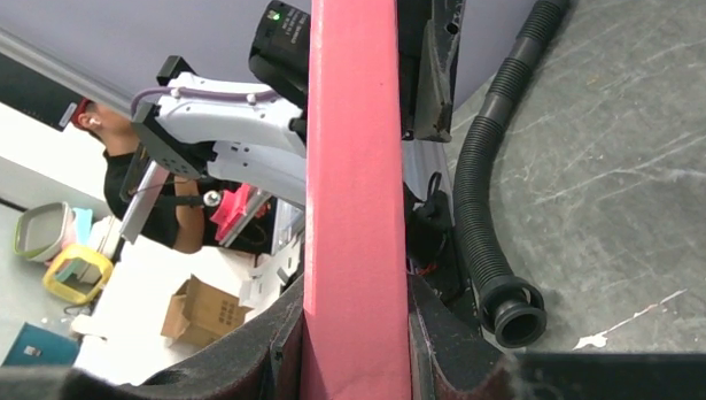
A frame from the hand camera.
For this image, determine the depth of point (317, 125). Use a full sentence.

From where the picture was taken, point (317, 125) is about 0.131 meters away.

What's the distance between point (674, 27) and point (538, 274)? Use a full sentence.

In the real scene, point (674, 27) and point (538, 274) are separated by 0.323 meters, point to point.

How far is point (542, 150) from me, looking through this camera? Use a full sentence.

The distance between the lens and point (542, 150) is 0.638 meters.

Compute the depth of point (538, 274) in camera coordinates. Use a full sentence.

The camera sees point (538, 274) at a depth of 0.545 meters.

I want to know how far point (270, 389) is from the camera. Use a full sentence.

Point (270, 389) sits 0.076 meters from the camera.

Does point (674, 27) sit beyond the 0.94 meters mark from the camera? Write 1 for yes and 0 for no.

0

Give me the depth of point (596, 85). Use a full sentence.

Point (596, 85) is at a depth of 0.612 meters.

